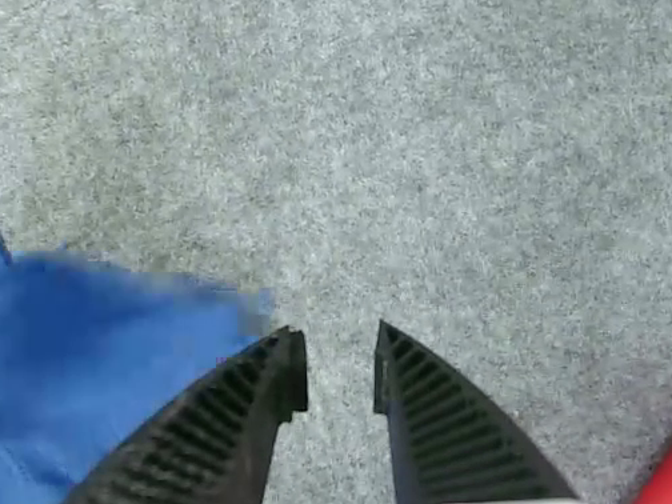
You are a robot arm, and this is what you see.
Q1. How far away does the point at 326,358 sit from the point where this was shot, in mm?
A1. About 281 mm

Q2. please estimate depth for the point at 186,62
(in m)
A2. About 0.271 m

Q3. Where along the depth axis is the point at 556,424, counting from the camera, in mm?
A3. About 277 mm

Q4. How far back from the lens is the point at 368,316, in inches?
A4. About 10.9 in

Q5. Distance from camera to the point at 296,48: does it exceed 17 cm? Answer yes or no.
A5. Yes

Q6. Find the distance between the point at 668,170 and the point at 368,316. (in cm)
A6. About 14.6 cm

